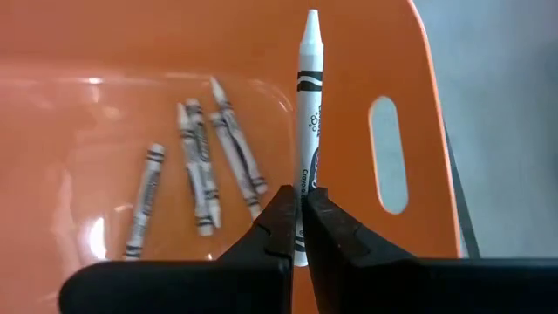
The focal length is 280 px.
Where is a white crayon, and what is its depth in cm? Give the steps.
Position in the image: (256, 179)
Endpoints: (211, 77), (263, 193)
Apparent span = sqrt((263 - 211)^2 + (193 - 77)^2) = 127 px
Real span ≈ 9.5 cm
Depth = focal length * real span / apparent span = 280 * 9.5 / 127 = 20.9 cm
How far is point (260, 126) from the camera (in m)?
0.220
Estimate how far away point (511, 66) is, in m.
1.694
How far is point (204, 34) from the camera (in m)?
0.174
